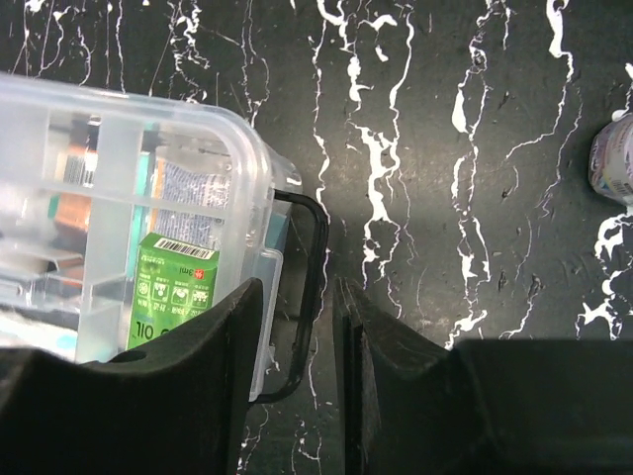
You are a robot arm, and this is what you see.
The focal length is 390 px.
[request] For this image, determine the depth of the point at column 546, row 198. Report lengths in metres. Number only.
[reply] 0.251
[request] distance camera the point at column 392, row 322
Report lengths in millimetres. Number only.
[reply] 97
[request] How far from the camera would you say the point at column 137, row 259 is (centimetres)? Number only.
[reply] 15.0
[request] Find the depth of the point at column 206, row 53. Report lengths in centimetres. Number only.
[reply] 26.5
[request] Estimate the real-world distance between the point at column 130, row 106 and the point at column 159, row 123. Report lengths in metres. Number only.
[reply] 0.015
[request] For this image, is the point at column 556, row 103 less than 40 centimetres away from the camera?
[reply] Yes
